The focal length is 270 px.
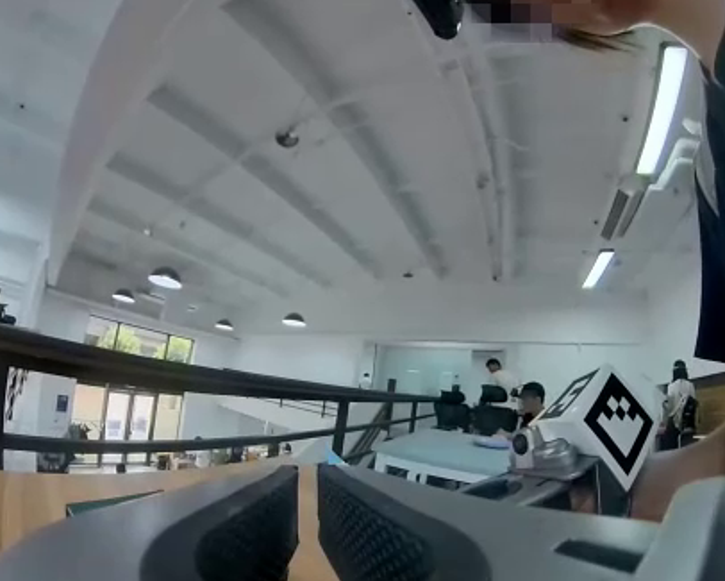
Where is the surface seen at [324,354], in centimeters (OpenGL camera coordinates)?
(-101.2, -172.9, -708.0)

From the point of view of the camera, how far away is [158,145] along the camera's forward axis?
118.37 inches

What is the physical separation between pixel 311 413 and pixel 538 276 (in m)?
6.54

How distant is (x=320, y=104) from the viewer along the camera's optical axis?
252.9 centimetres

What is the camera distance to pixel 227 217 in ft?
15.71

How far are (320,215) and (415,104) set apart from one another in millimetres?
2601

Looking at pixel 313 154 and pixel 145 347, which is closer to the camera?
pixel 313 154

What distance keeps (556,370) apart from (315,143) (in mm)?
5836

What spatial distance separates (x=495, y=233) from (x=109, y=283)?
892.1 cm

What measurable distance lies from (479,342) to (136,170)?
719.9 centimetres

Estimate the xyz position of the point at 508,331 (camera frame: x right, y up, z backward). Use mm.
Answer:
(3148, -810, -5607)

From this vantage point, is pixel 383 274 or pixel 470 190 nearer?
pixel 470 190

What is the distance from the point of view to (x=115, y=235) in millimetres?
4526

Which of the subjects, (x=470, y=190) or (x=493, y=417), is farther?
(x=470, y=190)

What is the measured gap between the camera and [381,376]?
682.5 cm

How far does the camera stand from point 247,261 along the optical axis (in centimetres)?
629.0

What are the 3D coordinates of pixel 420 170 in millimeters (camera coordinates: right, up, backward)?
(798, 1603, -3591)

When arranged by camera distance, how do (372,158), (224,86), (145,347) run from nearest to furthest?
(224,86)
(372,158)
(145,347)

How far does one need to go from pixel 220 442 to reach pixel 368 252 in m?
5.50

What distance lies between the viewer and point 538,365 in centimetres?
513.7

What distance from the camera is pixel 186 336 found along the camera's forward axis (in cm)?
686.3

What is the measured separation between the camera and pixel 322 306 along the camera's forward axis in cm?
750.3

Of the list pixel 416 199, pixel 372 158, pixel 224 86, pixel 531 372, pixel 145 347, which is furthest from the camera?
pixel 145 347
